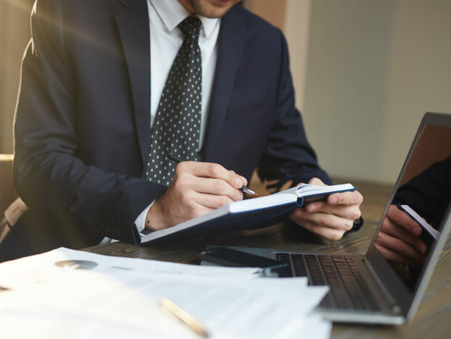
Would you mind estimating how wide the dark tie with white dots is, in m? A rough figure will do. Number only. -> 0.08
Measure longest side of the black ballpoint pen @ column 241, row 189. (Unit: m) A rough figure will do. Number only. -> 0.14
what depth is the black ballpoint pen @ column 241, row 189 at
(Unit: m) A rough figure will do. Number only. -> 1.03
